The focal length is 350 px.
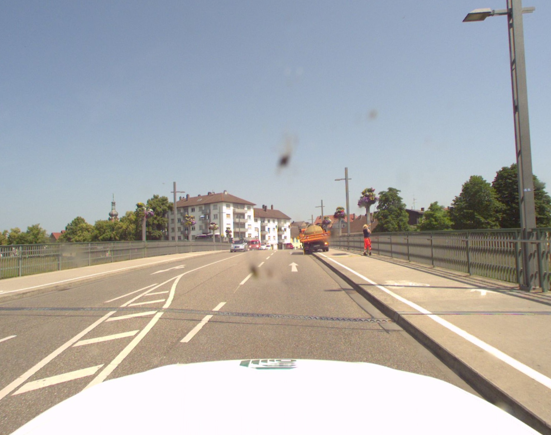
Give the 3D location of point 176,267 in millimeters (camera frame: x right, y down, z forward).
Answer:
(-5409, 2697, 18760)

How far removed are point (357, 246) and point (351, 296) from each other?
60.3 ft

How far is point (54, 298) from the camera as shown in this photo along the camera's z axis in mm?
9573

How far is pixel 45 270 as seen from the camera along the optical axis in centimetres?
1513

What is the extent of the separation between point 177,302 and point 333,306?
11.6 feet

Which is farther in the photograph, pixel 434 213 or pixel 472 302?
pixel 434 213

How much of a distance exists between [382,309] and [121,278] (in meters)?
10.9

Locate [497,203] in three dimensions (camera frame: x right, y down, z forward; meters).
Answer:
(45.12, -2.72, 72.70)

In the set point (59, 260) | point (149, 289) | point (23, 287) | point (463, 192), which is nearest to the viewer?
point (149, 289)

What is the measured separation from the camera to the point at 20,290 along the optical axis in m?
10.4

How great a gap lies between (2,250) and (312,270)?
12.3m

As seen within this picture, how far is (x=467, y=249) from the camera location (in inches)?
397

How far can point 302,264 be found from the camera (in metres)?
18.0

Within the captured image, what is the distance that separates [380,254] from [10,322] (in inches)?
671

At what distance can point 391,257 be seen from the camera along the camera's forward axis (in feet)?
59.3

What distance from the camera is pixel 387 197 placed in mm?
73455

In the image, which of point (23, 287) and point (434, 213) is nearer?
point (23, 287)

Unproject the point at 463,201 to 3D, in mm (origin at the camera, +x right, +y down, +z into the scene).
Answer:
(39852, -3308, 75337)

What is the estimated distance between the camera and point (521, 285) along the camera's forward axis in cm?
768

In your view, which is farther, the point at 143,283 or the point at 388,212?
the point at 388,212

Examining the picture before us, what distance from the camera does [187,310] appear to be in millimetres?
7063

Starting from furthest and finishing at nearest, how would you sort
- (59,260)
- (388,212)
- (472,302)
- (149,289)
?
(388,212), (59,260), (149,289), (472,302)

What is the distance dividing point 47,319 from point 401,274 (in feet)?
31.2
